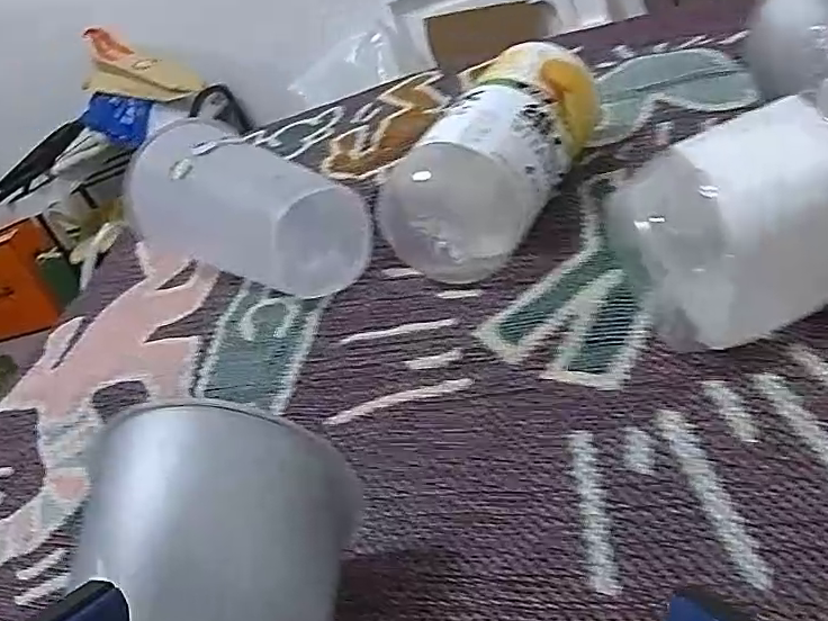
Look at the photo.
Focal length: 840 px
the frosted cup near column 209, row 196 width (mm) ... 64
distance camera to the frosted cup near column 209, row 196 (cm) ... 40.9
